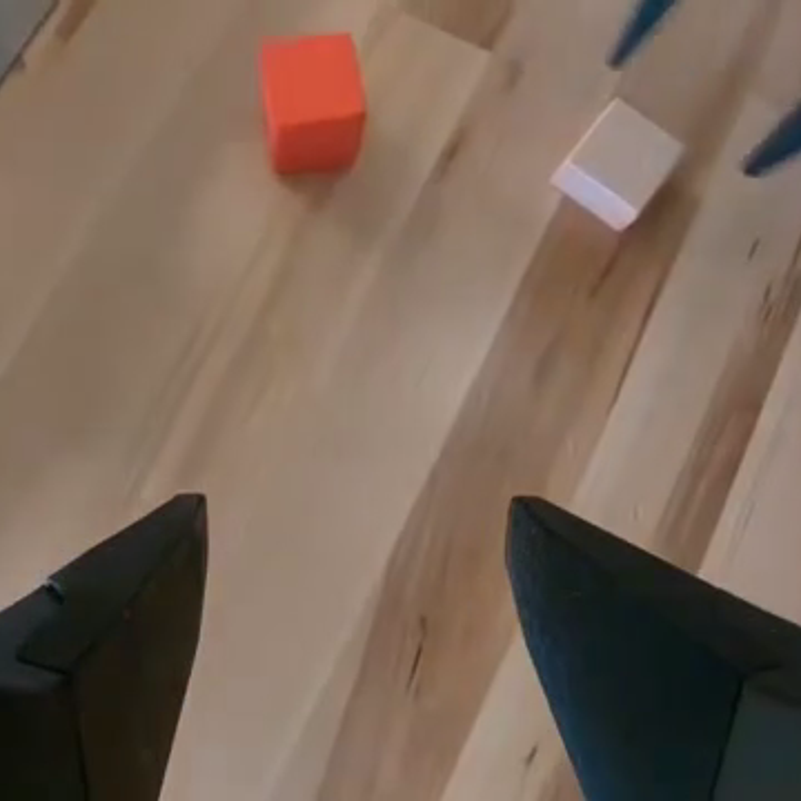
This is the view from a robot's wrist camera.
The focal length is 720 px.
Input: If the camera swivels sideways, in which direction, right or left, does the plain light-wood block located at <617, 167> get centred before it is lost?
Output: right
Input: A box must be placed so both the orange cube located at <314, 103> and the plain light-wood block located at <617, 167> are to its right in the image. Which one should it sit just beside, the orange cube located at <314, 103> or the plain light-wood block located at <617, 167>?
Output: the orange cube
